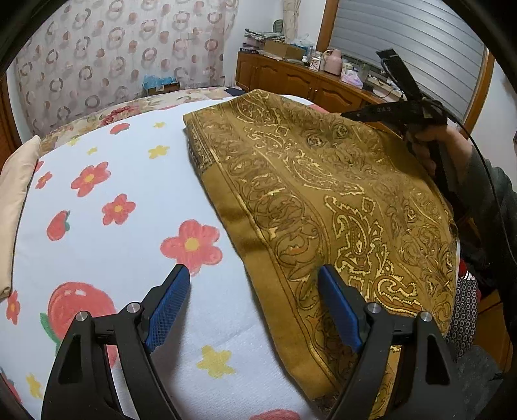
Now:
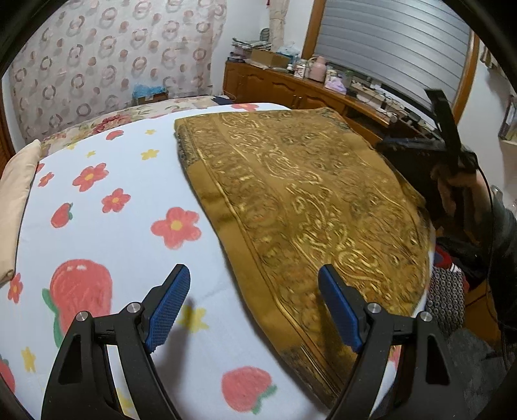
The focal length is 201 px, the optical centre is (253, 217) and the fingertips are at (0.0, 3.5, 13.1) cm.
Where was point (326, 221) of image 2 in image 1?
[367, 241]
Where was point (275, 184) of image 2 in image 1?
[311, 198]
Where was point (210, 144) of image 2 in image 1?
[225, 142]
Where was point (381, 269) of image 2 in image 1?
[418, 300]
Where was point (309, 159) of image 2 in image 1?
[341, 170]
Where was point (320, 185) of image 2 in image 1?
[363, 196]
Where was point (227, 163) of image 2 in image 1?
[249, 168]
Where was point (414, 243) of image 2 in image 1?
[450, 267]
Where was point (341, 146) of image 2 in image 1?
[374, 151]
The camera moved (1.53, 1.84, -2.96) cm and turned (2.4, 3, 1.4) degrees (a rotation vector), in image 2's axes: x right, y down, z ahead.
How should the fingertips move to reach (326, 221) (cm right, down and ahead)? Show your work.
In image 1: (367, 241)
Lens distortion: too large to triangulate
Estimated depth: about 16.4 cm
Right of the camera: about 6.2 cm
Down from the camera: about 0.3 cm
From the fingertips = (right, down, depth) - fingertips = (6.2, 0.3, 16.4) - (0.0, 3.5, 13.1) = (6.2, -3.2, 3.3) cm
Would the fingertips close on that exact spot? no
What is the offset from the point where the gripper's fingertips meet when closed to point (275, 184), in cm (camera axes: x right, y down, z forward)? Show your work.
In image 1: (311, 198)
Lens distortion: small
Corrected for the turn = (311, 198) rotated by (-2.4, -3, -1.4) degrees = (299, 205)
Shift in x = 299 - 275 = 24 px
Pixels from centre = 299 - 253 = 46 px
Depth = (focal length * move right - pixels from centre * move ahead) / shift = (201 * 1.53 - 46 * (-2.96)) / 24 = (307.53 - (-136.16)) / 24 = 443.69 / 24 = 18.5 cm
Right of the camera = (x - centre x) * depth / focal length = (275 - 253) * 18.5 / 201 = 2.0 cm
Down from the camera = (y - centre y) * depth / focal length = (184 - 217) * 18.5 / 201 = -3.0 cm
From the fingertips = (right, down, depth) - fingertips = (2.0, -3.0, 18.5) - (0.0, 3.5, 13.1) = (2.0, -6.5, 5.4) cm
Would the fingertips close on that exact spot? no
